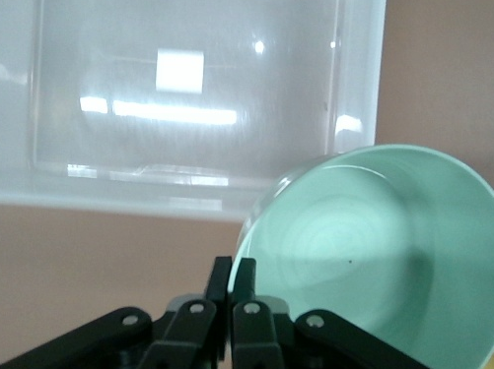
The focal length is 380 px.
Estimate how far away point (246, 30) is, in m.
0.367
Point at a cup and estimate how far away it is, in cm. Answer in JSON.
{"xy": [390, 237], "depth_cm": 19.4}
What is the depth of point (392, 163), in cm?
17.2
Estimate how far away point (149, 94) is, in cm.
37.2
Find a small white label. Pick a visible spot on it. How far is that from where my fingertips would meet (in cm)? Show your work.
Where the fingertips would meet: pixel (233, 295), depth ≈ 16.4 cm
Small white label: pixel (178, 67), depth ≈ 37.0 cm
Forward = object depth - fingertip depth = 37.0 - 16.4 = 20.6 cm
Right of the fingertips ≈ -6.6 cm
Down from the fingertips ≈ -14.3 cm
Total distance = √(forward² + right² + down²) = √(20.6² + (-6.6)² + (-14.3)²) = 25.9 cm
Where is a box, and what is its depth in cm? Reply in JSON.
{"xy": [148, 62], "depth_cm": 37.0}
